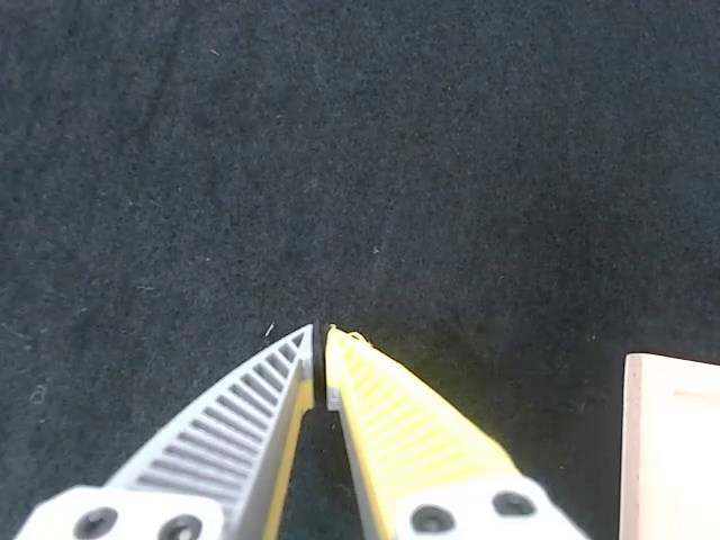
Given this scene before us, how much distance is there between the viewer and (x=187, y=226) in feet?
0.522

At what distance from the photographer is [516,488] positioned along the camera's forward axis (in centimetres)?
7.6

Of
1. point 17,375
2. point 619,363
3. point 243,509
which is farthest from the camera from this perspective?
point 619,363

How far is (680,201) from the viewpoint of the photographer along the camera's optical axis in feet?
0.600

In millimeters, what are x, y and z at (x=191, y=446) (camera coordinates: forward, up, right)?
(91, -32, -28)

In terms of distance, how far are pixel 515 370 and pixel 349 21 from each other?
0.132 metres

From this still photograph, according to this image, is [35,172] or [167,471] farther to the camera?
[35,172]

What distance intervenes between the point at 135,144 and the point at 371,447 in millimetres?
122

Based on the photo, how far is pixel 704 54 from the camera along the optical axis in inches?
7.81

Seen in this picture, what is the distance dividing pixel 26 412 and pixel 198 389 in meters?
0.046

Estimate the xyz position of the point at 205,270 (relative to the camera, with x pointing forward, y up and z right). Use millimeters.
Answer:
(157, -2, -44)

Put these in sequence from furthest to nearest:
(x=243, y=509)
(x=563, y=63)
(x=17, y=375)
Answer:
(x=563, y=63), (x=17, y=375), (x=243, y=509)

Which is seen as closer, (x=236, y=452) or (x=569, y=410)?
(x=236, y=452)

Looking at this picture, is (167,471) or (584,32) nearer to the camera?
(167,471)

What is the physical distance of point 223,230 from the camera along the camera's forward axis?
0.526 feet

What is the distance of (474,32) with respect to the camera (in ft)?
0.617

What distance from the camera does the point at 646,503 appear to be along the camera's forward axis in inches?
5.93

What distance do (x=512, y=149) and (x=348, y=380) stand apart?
0.109 meters

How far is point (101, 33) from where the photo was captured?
169 mm

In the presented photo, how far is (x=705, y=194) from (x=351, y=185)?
12.9cm

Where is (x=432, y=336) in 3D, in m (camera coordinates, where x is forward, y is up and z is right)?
(0.160, -0.023, 0.027)

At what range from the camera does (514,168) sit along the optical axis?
0.178 m

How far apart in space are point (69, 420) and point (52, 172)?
0.074 meters
